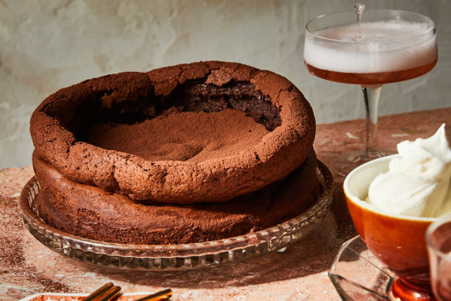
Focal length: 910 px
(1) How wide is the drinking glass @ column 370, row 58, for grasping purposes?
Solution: around 11.4 cm
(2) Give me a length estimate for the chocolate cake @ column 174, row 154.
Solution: around 22.2 cm
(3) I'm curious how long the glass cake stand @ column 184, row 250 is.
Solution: around 21.5 cm
